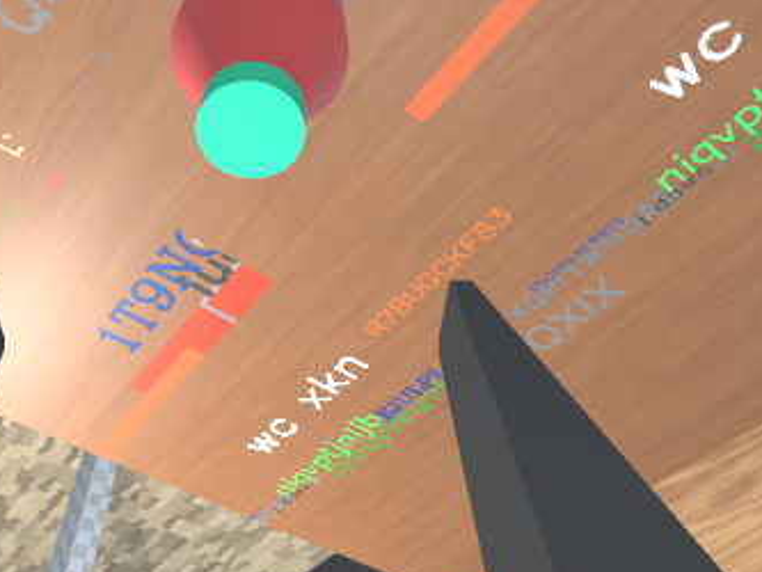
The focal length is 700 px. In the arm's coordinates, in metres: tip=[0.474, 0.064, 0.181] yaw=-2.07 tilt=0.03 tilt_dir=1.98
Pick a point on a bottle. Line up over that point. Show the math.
Bottle: at (262, 33)
Spot straight below the gripper: (252, 84)
Gap right in the image ≈ 0.001 m
Gap up in the image ≈ 0.003 m
Image right, in the arm's axes = (cos(yaw), sin(yaw)) = (cos(-2.07), sin(-2.07)) = (-0.479, -0.878)
Image up, in the arm's axes = (-sin(yaw), cos(yaw)) = (0.878, -0.479)
Move = gap right × image right + gap up × image up = 0.001 × (-0.479, -0.878) + 0.003 × (0.878, -0.479) = (0.002, -0.002) m
Goal = tip + move = (0.474, 0.064) + (0.002, -0.002) = (0.476, 0.062) m
Distance to move = √(0.002² + (-0.002)²) = 0.003 m
Lined up already (within 0.02 m)? 0.003 < 0.02, so yes
